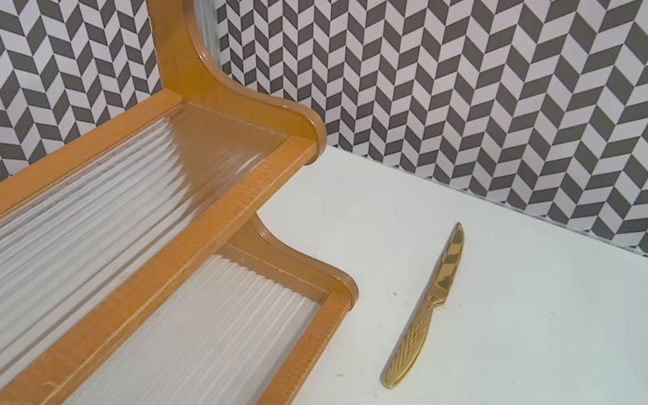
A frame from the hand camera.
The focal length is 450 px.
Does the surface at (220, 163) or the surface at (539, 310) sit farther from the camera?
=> the surface at (539, 310)
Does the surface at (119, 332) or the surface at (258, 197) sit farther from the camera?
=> the surface at (258, 197)
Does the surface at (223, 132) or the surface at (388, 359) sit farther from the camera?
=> the surface at (388, 359)
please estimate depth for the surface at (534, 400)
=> 363 millimetres or so.
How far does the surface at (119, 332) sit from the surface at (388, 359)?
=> Around 241 millimetres.
